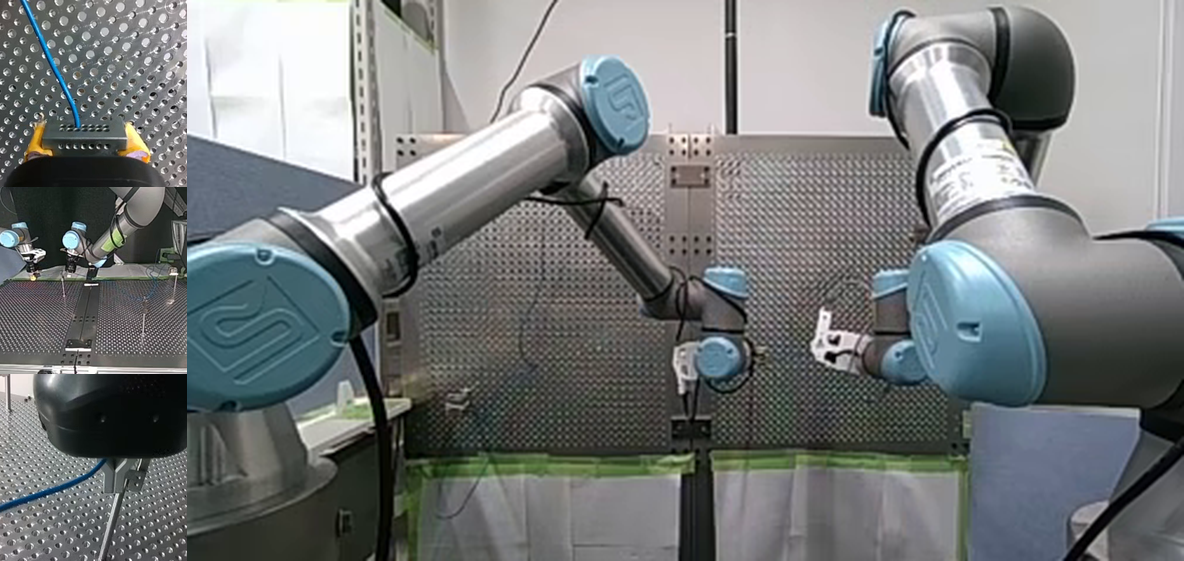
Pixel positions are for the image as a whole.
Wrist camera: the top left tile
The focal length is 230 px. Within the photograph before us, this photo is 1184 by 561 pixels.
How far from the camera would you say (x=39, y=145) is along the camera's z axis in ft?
0.371

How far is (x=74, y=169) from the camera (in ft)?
0.266

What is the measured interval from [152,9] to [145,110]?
10.9cm

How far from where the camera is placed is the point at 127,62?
0.261 meters

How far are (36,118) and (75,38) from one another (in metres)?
0.109

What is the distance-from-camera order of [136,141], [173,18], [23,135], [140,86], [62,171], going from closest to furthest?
[62,171] → [136,141] → [173,18] → [140,86] → [23,135]

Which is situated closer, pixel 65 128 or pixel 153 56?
pixel 65 128

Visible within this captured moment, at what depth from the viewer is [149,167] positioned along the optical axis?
85mm

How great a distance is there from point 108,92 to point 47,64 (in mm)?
77

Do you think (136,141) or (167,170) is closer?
(136,141)

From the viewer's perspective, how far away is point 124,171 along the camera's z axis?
0.264ft

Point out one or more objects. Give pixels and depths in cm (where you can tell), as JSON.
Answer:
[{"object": "blue cable", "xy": [50, 62]}, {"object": "connector", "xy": [84, 135], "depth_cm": 11.2}]

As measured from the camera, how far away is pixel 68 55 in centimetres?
26.1

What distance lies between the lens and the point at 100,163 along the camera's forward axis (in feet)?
0.272

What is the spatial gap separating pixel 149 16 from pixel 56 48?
10.2 cm

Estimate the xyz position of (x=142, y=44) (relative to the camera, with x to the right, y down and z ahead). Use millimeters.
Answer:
(51, -51, 254)

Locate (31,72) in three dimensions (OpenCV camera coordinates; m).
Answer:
(-0.072, -0.025, 0.270)

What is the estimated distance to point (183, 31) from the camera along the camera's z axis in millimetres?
247
